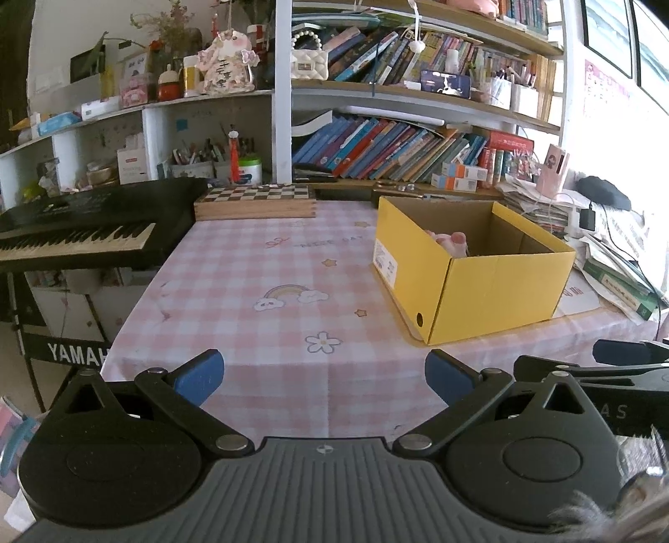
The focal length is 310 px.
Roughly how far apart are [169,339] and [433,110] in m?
0.998

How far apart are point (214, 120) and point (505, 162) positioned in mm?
1022

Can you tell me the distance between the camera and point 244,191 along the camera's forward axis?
0.737 m

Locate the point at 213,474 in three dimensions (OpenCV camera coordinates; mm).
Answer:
(-21, 38, 49)

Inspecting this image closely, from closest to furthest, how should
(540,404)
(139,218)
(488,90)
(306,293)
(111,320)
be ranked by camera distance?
(540,404), (306,293), (139,218), (488,90), (111,320)

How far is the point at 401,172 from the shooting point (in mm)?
905

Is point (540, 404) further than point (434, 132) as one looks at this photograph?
No

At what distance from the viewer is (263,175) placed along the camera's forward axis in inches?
35.90

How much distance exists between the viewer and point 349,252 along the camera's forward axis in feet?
1.850

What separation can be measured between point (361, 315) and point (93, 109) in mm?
1004

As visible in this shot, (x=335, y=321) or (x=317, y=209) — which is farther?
(x=317, y=209)

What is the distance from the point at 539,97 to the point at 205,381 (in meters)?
1.193

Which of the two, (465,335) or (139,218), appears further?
(139,218)

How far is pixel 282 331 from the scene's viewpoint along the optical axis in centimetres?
37.3

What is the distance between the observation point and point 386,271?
0.467 m

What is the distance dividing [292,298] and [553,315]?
1.359ft

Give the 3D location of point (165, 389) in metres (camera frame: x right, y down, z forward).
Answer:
(-0.046, 0.033, 0.080)

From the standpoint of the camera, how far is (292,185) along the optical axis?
78.7cm

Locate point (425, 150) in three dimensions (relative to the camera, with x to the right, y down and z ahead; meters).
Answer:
(0.314, -0.393, 0.870)

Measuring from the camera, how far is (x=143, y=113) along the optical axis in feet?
2.335

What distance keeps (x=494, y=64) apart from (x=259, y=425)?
108.2 centimetres

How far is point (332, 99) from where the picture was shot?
896 millimetres

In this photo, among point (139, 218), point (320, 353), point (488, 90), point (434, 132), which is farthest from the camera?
point (434, 132)
